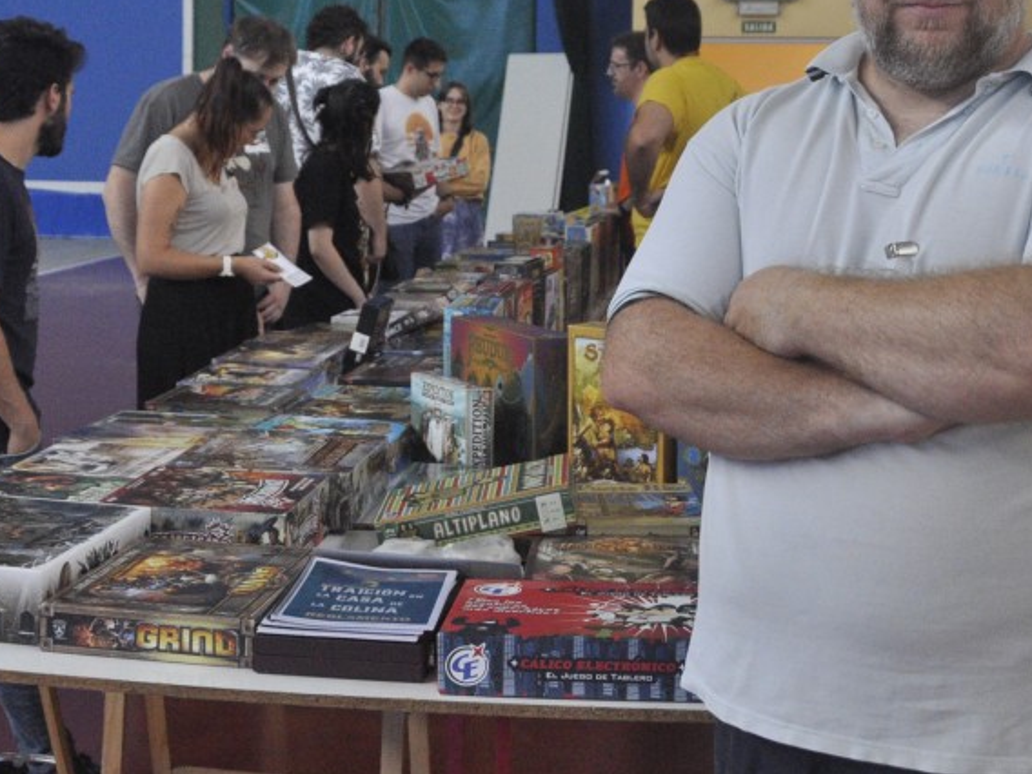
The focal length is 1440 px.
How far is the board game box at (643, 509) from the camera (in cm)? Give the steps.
Edge pixels: (573, 509), (700, 509)
Actual span: about 20.7 cm
Span in pixels = 700 - 573 = 127 px
Distance from the camera = focal length * actual span / span in pixels = 1440 * 20.7 / 127 = 234.7 cm
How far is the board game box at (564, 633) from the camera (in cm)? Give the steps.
Edge pixels: (437, 635), (688, 646)
Actual span: about 31.2 cm
Span in pixels = sqrt((688 - 437)^2 + (646 - 635)^2) = 251 px
Distance from the camera = focal length * actual span / span in pixels = 1440 * 31.2 / 251 = 179.0 cm
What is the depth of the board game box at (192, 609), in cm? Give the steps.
Edge pixels: (41, 642), (311, 555)
Actual span: about 37.2 cm
Span in pixels = sqrt((311 - 41)^2 + (642 - 555)^2) = 284 px
Distance from the camera = focal length * actual span / span in pixels = 1440 * 37.2 / 284 = 188.6 cm
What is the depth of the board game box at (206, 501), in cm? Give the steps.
Edge pixels: (115, 492), (324, 514)
Actual span: about 33.8 cm
Span in pixels = sqrt((324 - 115)^2 + (514 - 492)^2) = 210 px
Distance from the camera = focal length * actual span / span in pixels = 1440 * 33.8 / 210 = 231.8 cm
